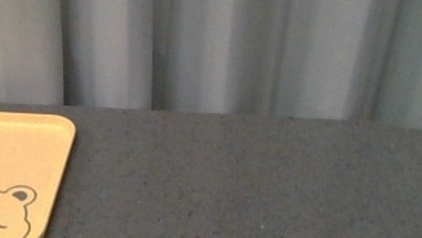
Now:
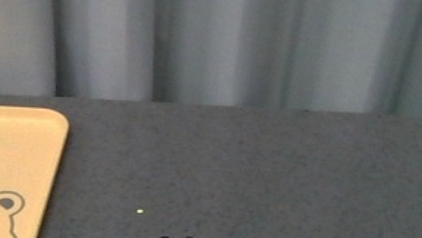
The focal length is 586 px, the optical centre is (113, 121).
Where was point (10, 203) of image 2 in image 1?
[24, 195]
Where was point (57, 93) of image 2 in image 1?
[65, 102]
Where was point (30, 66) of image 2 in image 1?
[41, 77]
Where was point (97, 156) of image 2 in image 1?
[101, 156]
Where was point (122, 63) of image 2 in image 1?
[124, 74]
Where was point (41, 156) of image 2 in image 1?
[51, 156]
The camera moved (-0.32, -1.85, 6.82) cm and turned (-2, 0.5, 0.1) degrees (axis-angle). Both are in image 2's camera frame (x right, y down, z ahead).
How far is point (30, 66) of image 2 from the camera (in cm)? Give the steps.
Same point in image 1: (41, 77)
Lens distortion: small
With the camera's turn undone = (41, 77) rotated by (2, -0.5, -0.1) degrees = (35, 56)
Disparity in y = 56 - 66 = -10 px
Pixels from centre = 56 - 121 = -65 px
Depth = (focal length × move down - pixels from centre × move ahead) / disparity = (586 × (-1.85) - (-65) × 6.82) / (-10) = (-1084.1 - (-443.3)) / (-10) = -640.8 / (-10) = 64.1 cm
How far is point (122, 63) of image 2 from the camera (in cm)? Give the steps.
Same point in image 1: (124, 74)
Lens distortion: small
With the camera's turn undone = (124, 74) rotated by (2, -0.5, -0.1) degrees = (119, 53)
Disparity in y = 53 - 63 = -10 px
Pixels from centre = 53 - 121 = -68 px
Depth = (focal length × move down - pixels from centre × move ahead) / disparity = (586 × (-1.85) - (-68) × 6.82) / (-10) = (-1084.1 - (-463.76)) / (-10) = -620.34 / (-10) = 62.0 cm
